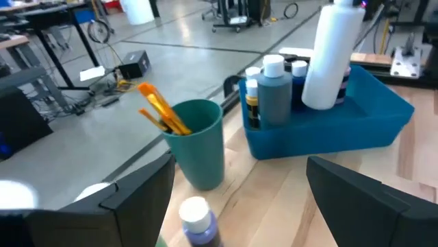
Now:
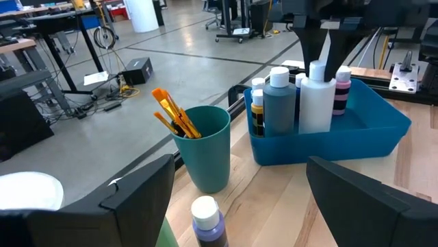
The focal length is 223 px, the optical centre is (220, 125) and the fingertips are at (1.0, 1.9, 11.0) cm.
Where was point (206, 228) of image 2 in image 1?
[197, 231]
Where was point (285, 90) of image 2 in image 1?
[280, 80]
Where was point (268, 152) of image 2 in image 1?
[264, 146]
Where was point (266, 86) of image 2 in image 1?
[260, 77]
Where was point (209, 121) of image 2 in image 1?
[199, 116]
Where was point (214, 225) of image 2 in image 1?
[205, 227]
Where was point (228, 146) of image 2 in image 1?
[221, 141]
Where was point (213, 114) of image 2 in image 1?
[203, 109]
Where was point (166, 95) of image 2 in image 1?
[153, 90]
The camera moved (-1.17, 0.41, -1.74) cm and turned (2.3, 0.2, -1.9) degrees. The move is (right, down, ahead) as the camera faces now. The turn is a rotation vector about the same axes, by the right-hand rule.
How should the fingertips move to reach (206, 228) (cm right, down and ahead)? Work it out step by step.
In image 1: (197, 231)
Lens distortion: small
With the camera's turn undone = (197, 231) rotated by (-2.3, -0.2, 1.9) degrees = (192, 241)
Shift in x = 192 − 206 = -14 px
Pixels from centre = 192 − 220 = -28 px
Depth = (focal length × move right − pixels from centre × move ahead) ÷ shift = (223 × (-1.17) − (-28) × (-1.74)) ÷ (-14) = (-260.91 − 48.72) ÷ (-14) = -309.63 ÷ (-14) = 22.1 cm
Right of the camera = (x − centre x) × depth ÷ focal length = (206 − 220) × 22.1 ÷ 223 = -1.4 cm
Down from the camera = (y − centre y) × depth ÷ focal length = (228 − 125) × 22.1 ÷ 223 = 10.2 cm
Offset = (right, down, depth) − fingertips = (-1.4, 10.2, 22.1) − (1.0, 1.9, 11.0) = (-2.4, 8.3, 11.1) cm
Between the fingers? no
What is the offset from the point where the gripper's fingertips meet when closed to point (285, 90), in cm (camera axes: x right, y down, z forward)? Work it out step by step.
In image 1: (280, 80)
Lens distortion: small
With the camera's turn undone = (280, 80) rotated by (-2.3, -0.2, 1.9) degrees = (280, 91)
Shift in x = 280 − 285 = -5 px, too small to triangulate
Depth by eye ≈ 31.9 cm
Right of the camera = (x − centre x) × depth ÷ focal length = (285 − 220) × 31.9 ÷ 223 = 9.3 cm
Down from the camera = (y − centre y) × depth ÷ focal length = (90 − 125) × 31.9 ÷ 223 = -5.0 cm
Offset = (right, down, depth) − fingertips = (9.3, -5.0, 31.9) − (1.0, 1.9, 11.0) = (8.3, -6.9, 20.9) cm
Between the fingers? no
